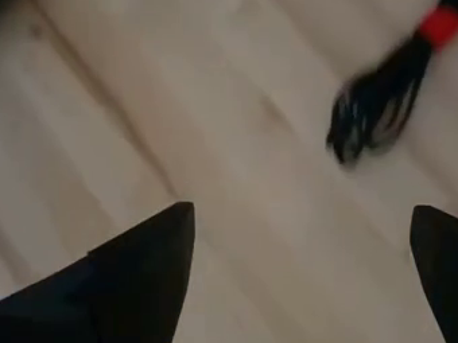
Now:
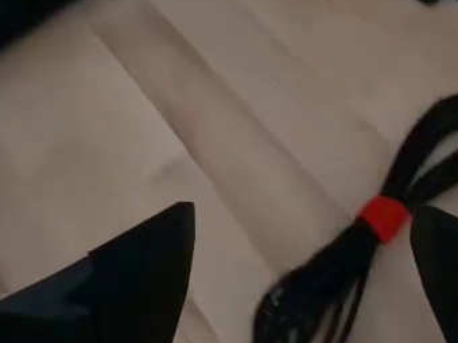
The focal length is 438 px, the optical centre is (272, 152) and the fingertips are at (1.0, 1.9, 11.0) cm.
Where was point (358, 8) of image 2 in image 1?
out of view
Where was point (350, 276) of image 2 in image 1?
[407, 78]
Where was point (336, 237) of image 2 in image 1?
[393, 53]
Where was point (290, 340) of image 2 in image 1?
[362, 125]
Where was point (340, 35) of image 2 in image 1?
out of view
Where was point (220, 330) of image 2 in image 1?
[299, 123]
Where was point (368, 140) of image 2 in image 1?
out of view
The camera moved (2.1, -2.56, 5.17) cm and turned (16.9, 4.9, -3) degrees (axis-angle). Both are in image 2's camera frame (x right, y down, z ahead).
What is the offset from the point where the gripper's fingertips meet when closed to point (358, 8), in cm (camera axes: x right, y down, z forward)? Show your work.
In image 1: out of view, so can't triangulate
Depth: about 29.7 cm
Right of the camera = (x - centre x) * depth / focal length = (358 - 272) * 29.7 / 438 = 5.8 cm
Down from the camera = (y - centre y) * depth / focal length = (8 - 152) * 29.7 / 438 = -9.8 cm
From the fingertips = (right, down, depth) - fingertips = (5.8, -9.8, 29.7) - (1.0, 1.9, 11.0) = (4.8, -11.7, 18.7) cm
Is that point where the fingertips would close? no
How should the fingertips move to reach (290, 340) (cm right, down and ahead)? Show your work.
In image 1: (362, 125)
Lens distortion: small
Corrected for the turn = (362, 125) rotated by (-16.9, -4.9, 3) degrees = (323, 260)
Shift in y = 260 - 340 = -80 px
Pixels from centre = 260 - 152 = 108 px
Depth = (focal length * move down - pixels from centre * move ahead) / shift = (438 * (-2.56) - 108 * 5.17) / (-80) = (-1121.28 - 558.36) / (-80) = -1679.64 / (-80) = 21.0 cm
Right of the camera = (x - centre x) * depth / focal length = (290 - 272) * 21.0 / 438 = 0.9 cm
Down from the camera = (y - centre y) * depth / focal length = (340 - 152) * 21.0 / 438 = 9.0 cm
From the fingertips = (right, down, depth) - fingertips = (0.9, 9.0, 21.0) - (1.0, 1.9, 11.0) = (-0.1, 7.1, 10.0) cm
Is that point where the fingertips would close? no
